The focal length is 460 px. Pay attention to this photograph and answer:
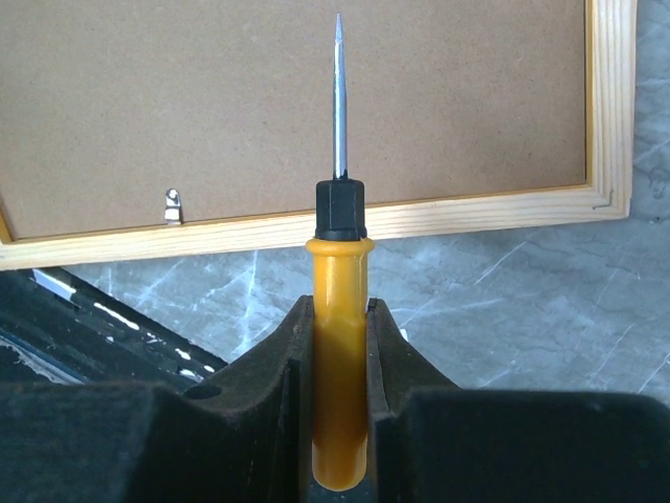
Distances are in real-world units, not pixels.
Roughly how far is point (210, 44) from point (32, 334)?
0.753 feet

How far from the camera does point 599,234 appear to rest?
19.5 cm

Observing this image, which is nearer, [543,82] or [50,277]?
[543,82]

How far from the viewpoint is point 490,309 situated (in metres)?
0.220

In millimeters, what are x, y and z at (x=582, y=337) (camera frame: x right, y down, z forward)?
(120, 42, 212)

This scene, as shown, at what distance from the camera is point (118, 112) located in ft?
0.748

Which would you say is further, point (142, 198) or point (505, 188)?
point (142, 198)

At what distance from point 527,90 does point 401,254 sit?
0.301 feet

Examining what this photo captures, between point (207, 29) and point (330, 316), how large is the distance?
0.496 feet

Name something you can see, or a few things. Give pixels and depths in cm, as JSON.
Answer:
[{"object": "screwdriver", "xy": [340, 282], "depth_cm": 12.1}]

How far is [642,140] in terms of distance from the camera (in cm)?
17.8

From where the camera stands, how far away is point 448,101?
0.185 meters

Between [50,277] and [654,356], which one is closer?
[654,356]

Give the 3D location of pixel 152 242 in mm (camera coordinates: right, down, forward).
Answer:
(-96, -5, 246)

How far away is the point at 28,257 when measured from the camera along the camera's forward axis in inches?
10.40

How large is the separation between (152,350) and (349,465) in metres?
0.204

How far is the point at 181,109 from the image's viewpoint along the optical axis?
218 millimetres

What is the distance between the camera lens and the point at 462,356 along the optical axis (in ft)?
0.763
